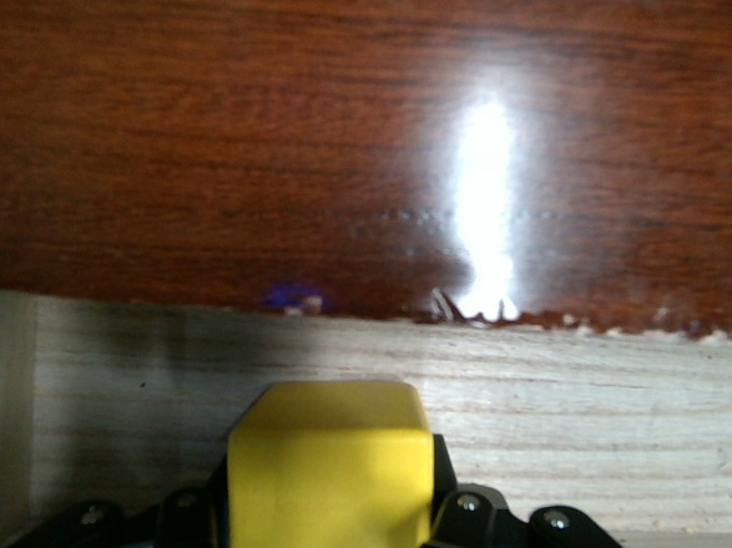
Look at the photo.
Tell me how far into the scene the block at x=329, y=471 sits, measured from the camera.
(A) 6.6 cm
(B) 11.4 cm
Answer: B
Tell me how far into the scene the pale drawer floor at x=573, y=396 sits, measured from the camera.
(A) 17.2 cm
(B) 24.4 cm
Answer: A
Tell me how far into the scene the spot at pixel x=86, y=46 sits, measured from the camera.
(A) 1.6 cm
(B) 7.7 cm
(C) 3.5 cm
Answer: B
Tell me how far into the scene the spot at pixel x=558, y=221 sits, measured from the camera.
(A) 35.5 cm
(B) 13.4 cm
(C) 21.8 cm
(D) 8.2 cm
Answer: D
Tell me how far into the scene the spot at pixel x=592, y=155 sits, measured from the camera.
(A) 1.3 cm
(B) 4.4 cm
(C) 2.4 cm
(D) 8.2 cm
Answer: D
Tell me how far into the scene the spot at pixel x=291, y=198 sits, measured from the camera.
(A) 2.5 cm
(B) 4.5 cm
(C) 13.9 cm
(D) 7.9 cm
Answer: D
